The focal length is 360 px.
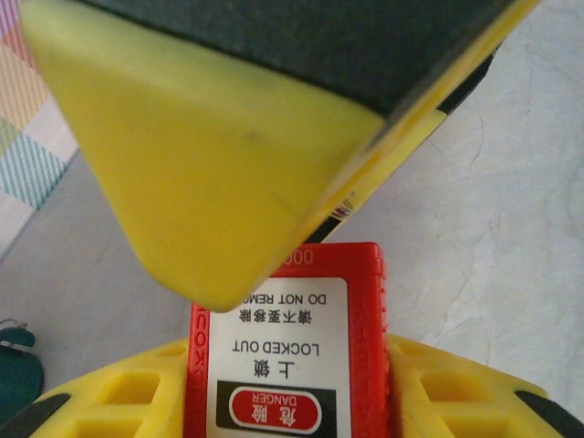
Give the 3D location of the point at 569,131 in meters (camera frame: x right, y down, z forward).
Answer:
(0.251, -0.078, 0.314)

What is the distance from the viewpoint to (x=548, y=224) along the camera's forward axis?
281 millimetres

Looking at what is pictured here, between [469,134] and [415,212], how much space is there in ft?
0.33

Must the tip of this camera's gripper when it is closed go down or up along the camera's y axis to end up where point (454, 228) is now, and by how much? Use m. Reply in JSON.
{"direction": "up", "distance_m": 0.028}

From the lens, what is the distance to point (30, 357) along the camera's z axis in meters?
0.38

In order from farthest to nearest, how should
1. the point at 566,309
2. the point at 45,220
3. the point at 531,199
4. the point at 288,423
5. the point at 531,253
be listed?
1. the point at 45,220
2. the point at 531,199
3. the point at 531,253
4. the point at 566,309
5. the point at 288,423

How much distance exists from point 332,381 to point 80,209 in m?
0.55

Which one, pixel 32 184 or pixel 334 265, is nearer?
pixel 334 265

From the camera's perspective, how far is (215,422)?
63 mm

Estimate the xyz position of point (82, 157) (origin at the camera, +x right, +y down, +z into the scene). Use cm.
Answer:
(-33.5, -10.3, 58.3)

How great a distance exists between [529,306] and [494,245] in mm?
53

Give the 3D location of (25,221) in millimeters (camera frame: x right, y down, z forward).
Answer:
(-400, 2, 542)

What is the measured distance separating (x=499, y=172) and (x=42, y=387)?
50.0 cm

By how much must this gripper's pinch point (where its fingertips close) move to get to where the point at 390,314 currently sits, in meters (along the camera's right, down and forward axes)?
(0.083, 0.041, 0.197)

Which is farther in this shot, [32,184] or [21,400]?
[32,184]

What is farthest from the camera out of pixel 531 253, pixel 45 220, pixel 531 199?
pixel 45 220

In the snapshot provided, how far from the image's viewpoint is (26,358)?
374 millimetres

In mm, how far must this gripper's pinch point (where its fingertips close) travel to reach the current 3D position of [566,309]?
252

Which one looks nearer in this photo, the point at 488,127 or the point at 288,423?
the point at 288,423

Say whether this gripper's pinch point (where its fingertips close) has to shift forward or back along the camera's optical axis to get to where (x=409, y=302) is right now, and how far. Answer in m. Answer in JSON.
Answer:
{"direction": "forward", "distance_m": 0.196}

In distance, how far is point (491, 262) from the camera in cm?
28.2

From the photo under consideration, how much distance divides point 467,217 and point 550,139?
0.351 feet

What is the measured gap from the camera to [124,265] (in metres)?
0.42

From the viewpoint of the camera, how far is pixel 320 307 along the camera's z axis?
0.207 ft

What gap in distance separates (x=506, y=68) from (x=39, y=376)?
58.8cm

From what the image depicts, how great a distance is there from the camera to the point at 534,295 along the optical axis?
260mm

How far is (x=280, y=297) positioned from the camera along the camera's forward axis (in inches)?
2.58
